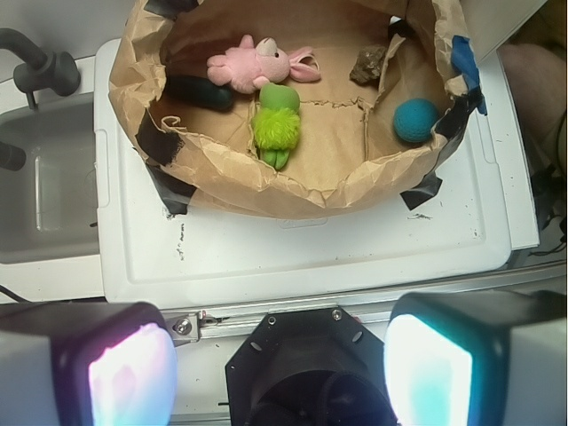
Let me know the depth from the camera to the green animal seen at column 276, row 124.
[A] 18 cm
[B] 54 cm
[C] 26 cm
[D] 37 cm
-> [C]
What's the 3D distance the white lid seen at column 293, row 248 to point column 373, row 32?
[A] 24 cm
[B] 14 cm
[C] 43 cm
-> [A]
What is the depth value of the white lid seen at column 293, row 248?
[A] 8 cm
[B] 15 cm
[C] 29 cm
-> [C]
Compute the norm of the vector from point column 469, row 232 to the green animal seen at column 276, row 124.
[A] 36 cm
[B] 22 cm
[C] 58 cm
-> [B]
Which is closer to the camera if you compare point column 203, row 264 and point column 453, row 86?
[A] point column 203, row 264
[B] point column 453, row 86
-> [B]
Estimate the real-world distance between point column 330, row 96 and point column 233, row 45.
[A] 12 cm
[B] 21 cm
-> [A]
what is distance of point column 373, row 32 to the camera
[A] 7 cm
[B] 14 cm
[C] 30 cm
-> [C]
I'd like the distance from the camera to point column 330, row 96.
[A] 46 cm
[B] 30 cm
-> [B]
